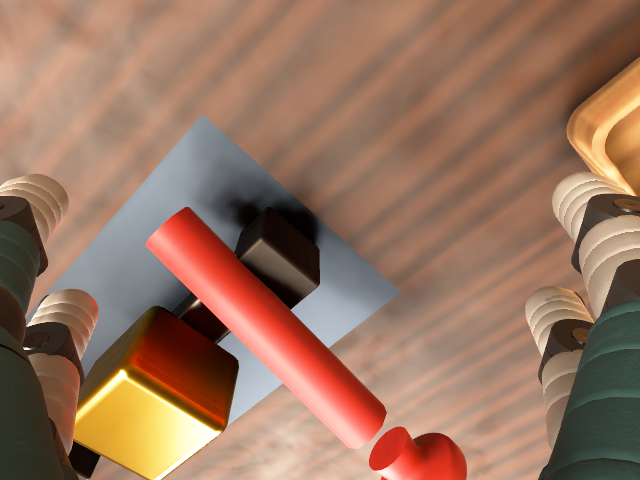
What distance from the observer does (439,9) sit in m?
0.17

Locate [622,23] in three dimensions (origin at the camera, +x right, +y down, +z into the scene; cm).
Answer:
(10.9, -7.8, 16.7)

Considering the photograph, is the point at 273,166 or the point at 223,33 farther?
the point at 273,166

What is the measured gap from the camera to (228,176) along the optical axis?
19.4 centimetres

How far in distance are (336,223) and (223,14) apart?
0.305ft

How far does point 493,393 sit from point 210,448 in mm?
166

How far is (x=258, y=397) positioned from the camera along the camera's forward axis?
0.836ft

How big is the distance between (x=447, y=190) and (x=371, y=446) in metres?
0.17

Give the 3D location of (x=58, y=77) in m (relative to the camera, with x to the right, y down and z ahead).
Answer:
(-0.099, -0.061, 0.175)

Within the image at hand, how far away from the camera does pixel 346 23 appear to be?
0.547 feet

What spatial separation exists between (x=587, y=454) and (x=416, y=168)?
0.15 m

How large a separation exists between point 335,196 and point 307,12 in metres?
0.07

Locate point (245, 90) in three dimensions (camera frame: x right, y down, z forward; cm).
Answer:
(-2.9, -5.7, 17.8)

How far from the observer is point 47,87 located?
0.580 feet

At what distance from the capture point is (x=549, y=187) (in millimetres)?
197

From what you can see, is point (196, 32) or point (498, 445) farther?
point (498, 445)

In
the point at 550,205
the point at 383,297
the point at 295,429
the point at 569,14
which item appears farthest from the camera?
the point at 295,429

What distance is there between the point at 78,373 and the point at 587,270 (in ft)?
0.40

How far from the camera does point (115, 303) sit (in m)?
0.22

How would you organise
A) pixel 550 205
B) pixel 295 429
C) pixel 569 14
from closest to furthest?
pixel 569 14
pixel 550 205
pixel 295 429

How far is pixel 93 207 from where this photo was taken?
0.20 m

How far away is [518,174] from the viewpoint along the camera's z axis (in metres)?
0.20

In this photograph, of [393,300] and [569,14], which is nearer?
[569,14]
